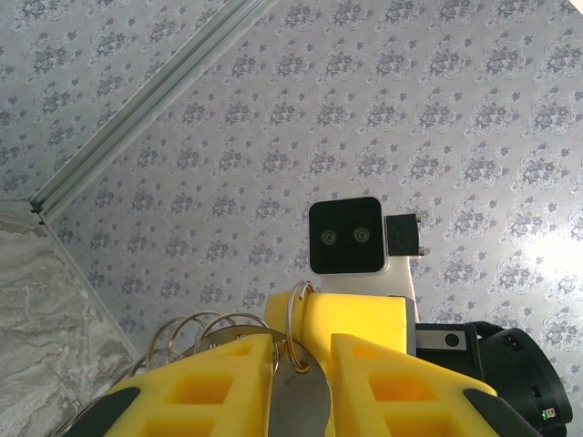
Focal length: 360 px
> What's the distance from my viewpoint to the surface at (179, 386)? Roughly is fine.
~7 centimeters.
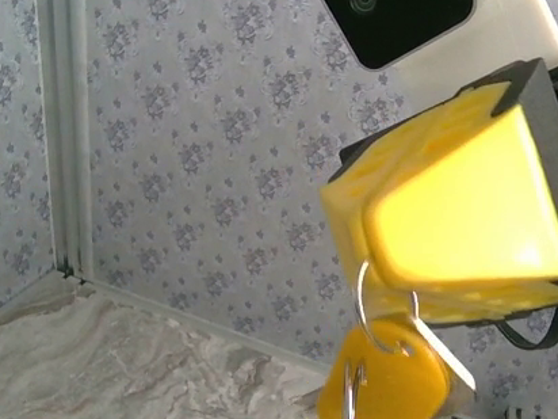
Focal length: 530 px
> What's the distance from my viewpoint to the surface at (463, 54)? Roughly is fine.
~17 centimeters.
